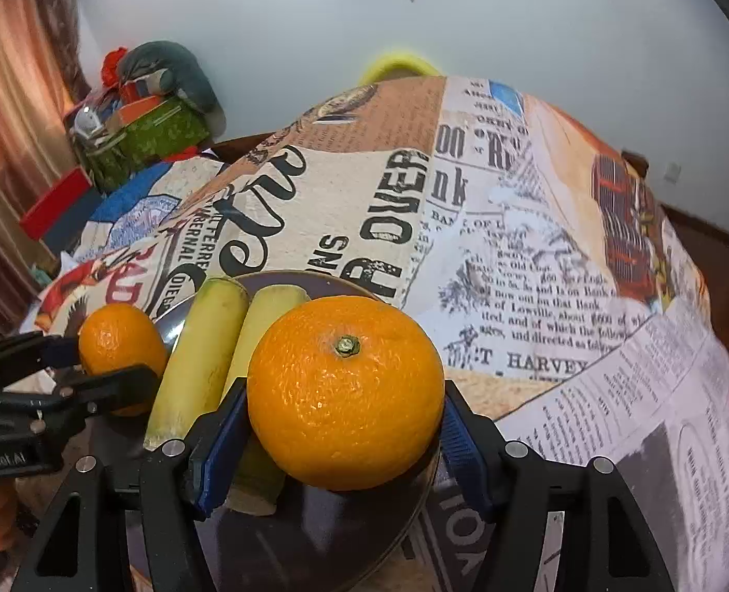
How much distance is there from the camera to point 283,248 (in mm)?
246

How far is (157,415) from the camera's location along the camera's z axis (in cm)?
11.6

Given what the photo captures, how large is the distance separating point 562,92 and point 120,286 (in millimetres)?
1387

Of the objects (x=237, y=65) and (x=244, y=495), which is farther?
(x=237, y=65)

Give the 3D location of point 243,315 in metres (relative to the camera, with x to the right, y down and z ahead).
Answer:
(-0.065, 0.010, 0.165)

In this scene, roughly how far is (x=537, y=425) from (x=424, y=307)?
3.72 inches

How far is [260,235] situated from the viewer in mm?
269

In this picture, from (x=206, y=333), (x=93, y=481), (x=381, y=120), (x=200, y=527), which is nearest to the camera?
(x=93, y=481)

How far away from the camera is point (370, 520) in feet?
0.327

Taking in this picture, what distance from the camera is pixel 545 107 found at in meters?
0.341

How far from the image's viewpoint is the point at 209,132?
1384 mm

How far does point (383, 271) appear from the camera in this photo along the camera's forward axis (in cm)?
22.2

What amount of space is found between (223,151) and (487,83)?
2.319 ft

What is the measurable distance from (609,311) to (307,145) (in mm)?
328

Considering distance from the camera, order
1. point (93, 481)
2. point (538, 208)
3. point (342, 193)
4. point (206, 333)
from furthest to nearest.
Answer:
point (342, 193)
point (538, 208)
point (206, 333)
point (93, 481)

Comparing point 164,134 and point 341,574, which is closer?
point 341,574

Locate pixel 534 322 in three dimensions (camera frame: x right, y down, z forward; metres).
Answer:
(0.100, 0.014, 0.169)

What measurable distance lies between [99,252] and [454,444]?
87.5cm

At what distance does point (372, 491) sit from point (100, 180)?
189.2cm

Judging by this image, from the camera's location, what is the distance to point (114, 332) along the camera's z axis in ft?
0.413

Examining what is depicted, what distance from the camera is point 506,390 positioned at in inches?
5.43

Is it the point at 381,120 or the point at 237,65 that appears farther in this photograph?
the point at 237,65

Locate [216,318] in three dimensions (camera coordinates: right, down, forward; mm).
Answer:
(-77, 11, 156)
